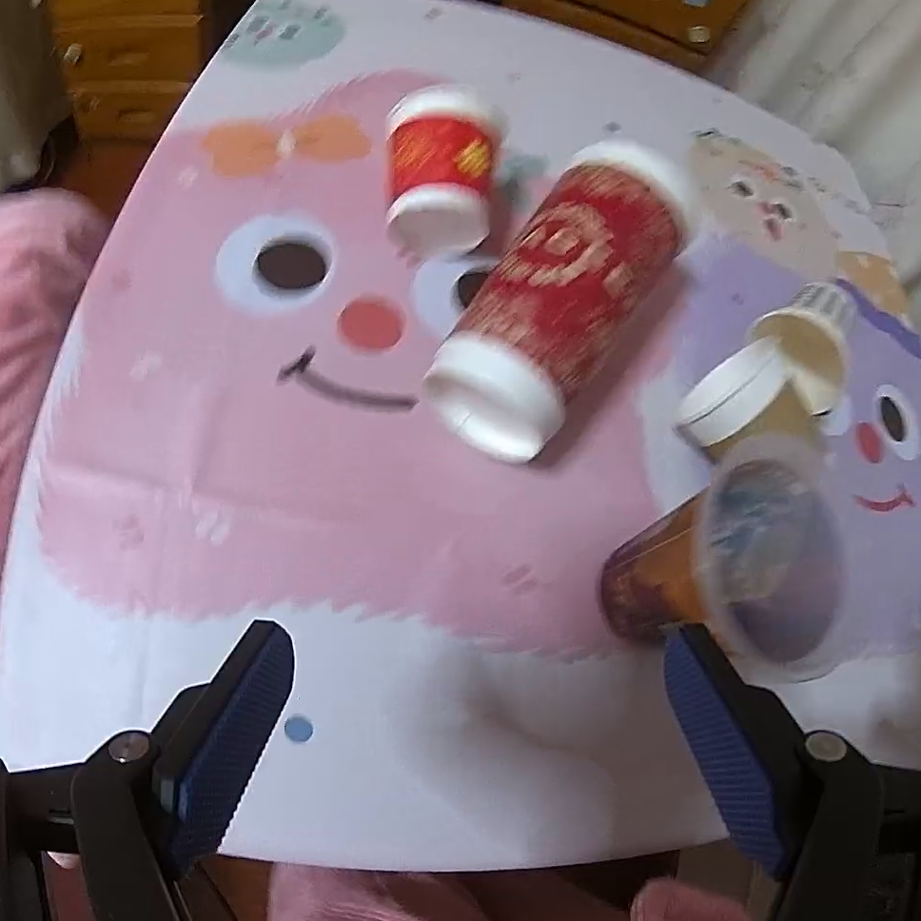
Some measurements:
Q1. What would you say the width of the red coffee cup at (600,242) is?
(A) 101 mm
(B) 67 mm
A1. B

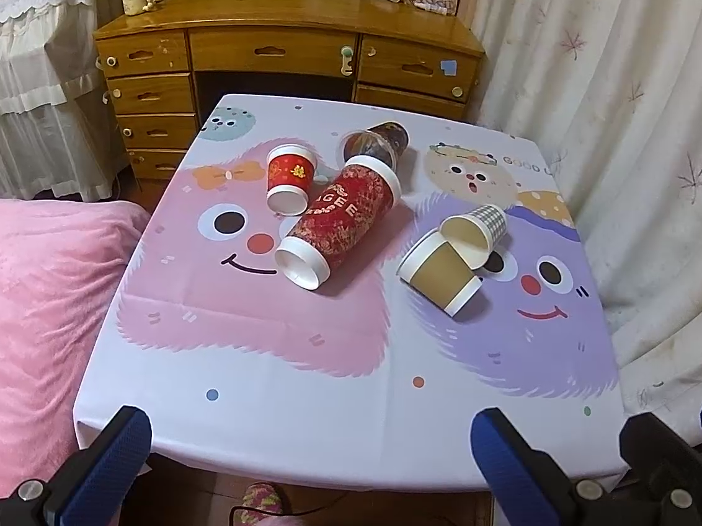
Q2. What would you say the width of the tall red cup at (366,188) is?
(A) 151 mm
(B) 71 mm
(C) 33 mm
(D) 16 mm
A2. B

